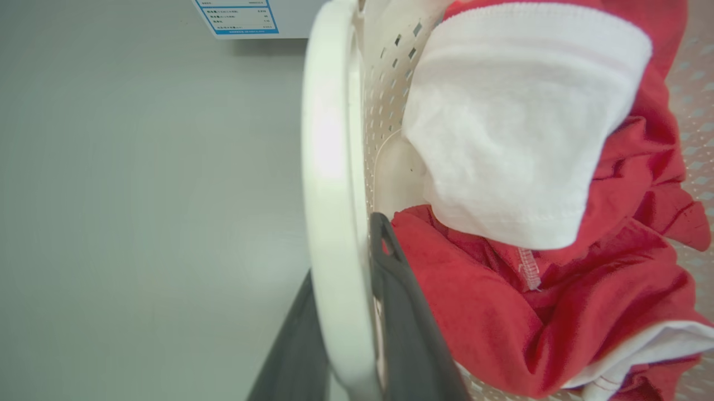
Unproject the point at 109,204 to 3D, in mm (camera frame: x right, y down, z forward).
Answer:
(-231, -9, 246)

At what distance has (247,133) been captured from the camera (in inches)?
10.44

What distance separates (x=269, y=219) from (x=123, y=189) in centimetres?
14.2

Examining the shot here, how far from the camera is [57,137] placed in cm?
25.5

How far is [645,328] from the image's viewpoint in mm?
106

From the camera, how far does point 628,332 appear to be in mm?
110

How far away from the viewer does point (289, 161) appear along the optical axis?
0.258 metres

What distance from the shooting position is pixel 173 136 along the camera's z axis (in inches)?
10.31

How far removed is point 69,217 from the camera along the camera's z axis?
0.242 meters

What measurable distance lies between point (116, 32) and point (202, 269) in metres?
0.278

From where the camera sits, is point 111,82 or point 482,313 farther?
point 111,82

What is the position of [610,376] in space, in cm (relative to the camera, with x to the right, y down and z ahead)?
(11.2, 7.2, 11.5)

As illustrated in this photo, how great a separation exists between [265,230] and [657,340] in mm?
256

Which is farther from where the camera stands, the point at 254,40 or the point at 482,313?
the point at 254,40

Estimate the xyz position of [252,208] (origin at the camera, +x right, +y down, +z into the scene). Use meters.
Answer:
(-0.097, -0.005, 0.252)

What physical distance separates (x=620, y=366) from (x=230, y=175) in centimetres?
29.5

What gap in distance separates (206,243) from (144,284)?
0.208 ft

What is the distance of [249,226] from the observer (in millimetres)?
249

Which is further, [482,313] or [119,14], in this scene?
[119,14]

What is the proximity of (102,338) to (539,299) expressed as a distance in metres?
0.329

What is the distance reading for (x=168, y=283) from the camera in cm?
23.5
